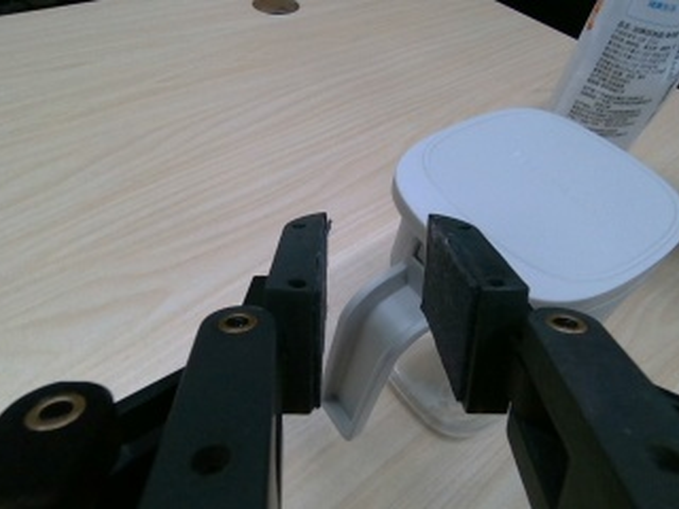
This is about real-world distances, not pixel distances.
How long would a straight line from pixel x=219, y=336 to pixel x=516, y=164 be? Use a full sentence. -> Pixel x=219, y=336 and pixel x=516, y=164 are 11 centimeters apart.
Pixel x=168, y=170 from pixel x=20, y=435, distance? Use a full sentence. -> The real-world distance between pixel x=168, y=170 and pixel x=20, y=435 is approximately 27 centimeters.
I want to know how far pixel x=20, y=435 is from the camera. Use a full sentence. -> From the viewpoint of this photo, pixel x=20, y=435 is 6 centimeters away.
What depth does the camera see pixel x=537, y=34 at? Use a full sentence. -> In this image, the depth of pixel x=537, y=34 is roughly 50 centimeters.
Pixel x=484, y=342 — depth? Use a full sentence. -> Looking through the camera, pixel x=484, y=342 is about 8 centimeters away.
how far away is pixel x=219, y=336 from the camera in this shot
Use a full sentence. -> The camera sees pixel x=219, y=336 at a depth of 7 centimeters.
